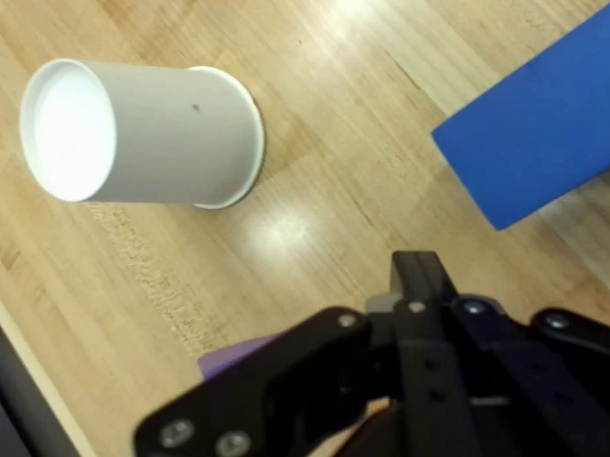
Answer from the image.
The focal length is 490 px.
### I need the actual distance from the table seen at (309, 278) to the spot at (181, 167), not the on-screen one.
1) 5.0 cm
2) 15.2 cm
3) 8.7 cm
3)

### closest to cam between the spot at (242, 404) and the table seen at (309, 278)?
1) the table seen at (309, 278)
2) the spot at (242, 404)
2)

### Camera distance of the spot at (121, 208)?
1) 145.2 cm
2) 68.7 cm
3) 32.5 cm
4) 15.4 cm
3)

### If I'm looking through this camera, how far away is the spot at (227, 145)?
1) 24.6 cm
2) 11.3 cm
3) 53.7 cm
1)

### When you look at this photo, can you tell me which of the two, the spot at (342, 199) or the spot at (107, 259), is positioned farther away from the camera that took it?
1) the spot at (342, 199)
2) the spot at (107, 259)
2)

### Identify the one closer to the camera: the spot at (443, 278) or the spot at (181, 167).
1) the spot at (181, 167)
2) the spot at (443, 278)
2)

